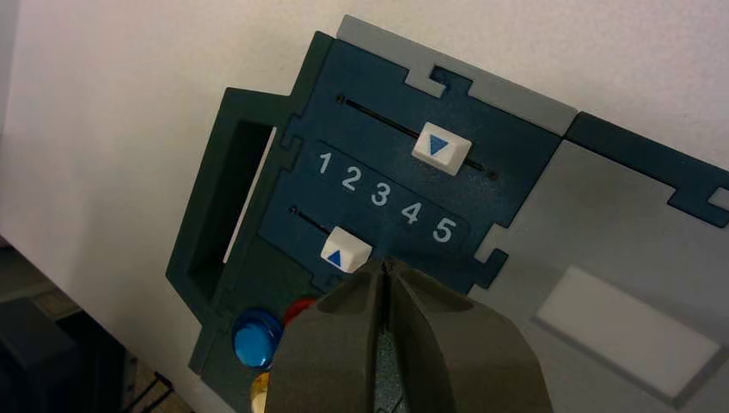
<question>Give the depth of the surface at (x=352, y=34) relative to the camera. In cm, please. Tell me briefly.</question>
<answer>Looks like 15.3cm.</answer>
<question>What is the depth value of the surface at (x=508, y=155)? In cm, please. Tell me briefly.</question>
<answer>Roughly 13.4cm from the viewpoint.</answer>
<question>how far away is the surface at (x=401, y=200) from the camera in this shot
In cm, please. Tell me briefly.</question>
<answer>Close to 15.1cm.</answer>
